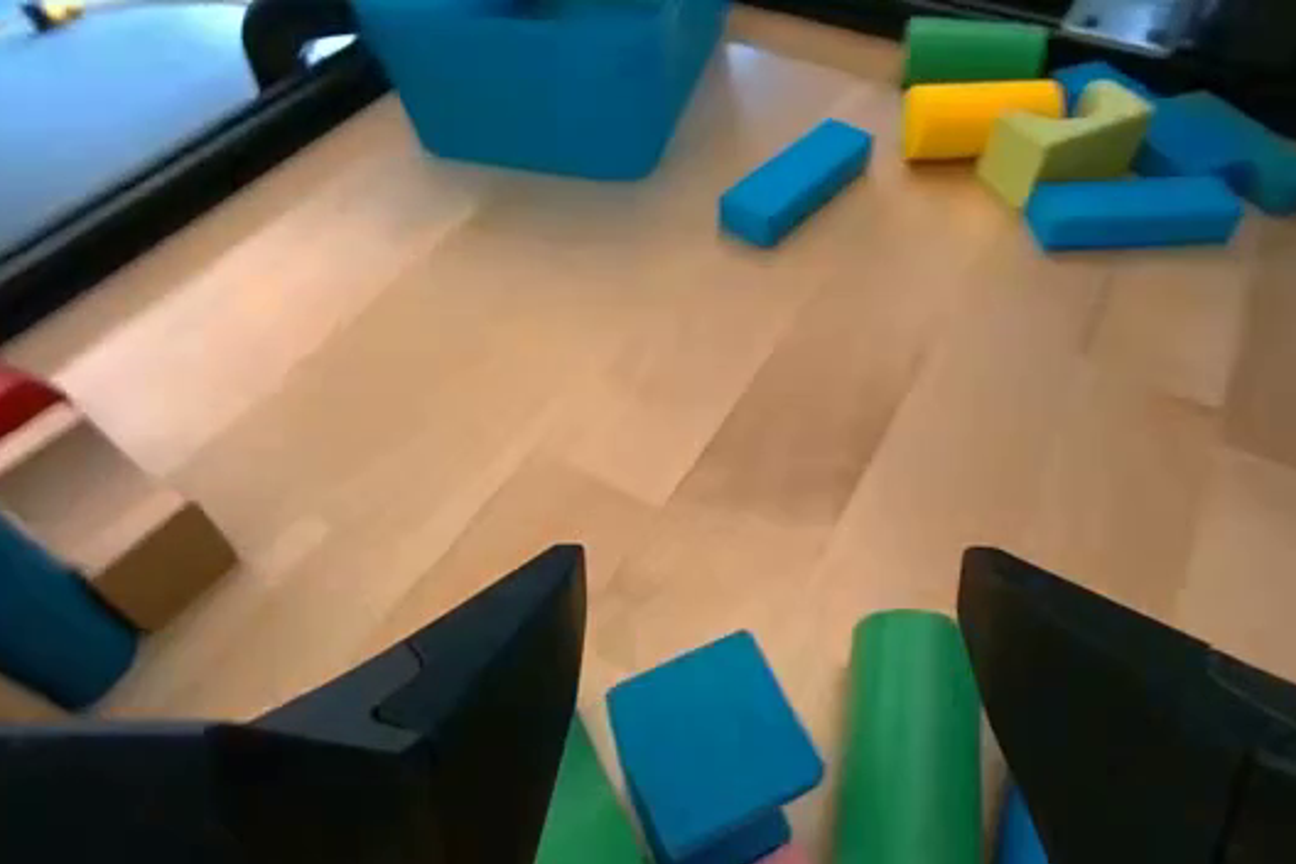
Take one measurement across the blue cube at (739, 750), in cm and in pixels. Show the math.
True size ≈ 3.2 cm
Endpoints: (631, 799), (802, 723)
Apparent size = √((802 - 631)² + (799 - 723)²) = 187 px
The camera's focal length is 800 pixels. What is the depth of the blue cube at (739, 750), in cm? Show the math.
Depth = focal length × true size / apparent size = 800 × 3.2 / 187 = 13.7 cm
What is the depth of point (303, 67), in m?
0.377
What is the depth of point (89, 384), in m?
0.269
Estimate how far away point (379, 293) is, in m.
0.298
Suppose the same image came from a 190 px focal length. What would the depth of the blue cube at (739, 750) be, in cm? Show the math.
Depth = focal length × true size / apparent size = 190 × 3.2 / 187 = 3.3 cm
